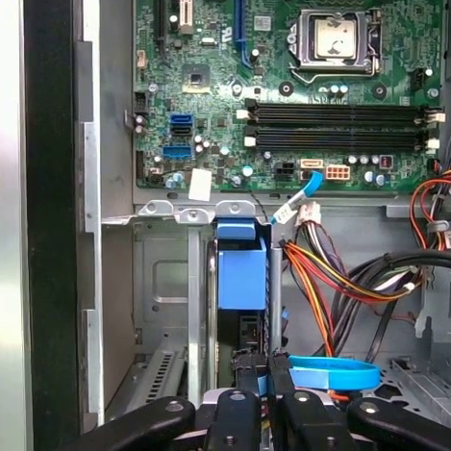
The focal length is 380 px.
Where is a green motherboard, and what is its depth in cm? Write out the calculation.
Pixel: (265, 87)
Edges: (134, 90), (438, 90)
Size in pixels = 438 - 134 = 304 px
Actual size ≈ 24.5 cm
Depth = focal length × actual size / size in pixels = 380 × 24.5 / 304 = 30.6 cm
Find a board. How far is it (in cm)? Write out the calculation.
Pixel: (194, 76)
Edges: (135, 90), (438, 90)
Size in pixels = 438 - 135 = 303 px
Actual size ≈ 24.4 cm
Depth = focal length × actual size / size in pixels = 380 × 24.4 / 303 = 30.6 cm
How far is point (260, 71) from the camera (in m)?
0.301
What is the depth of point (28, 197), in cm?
14.9
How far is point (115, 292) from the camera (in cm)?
26.7
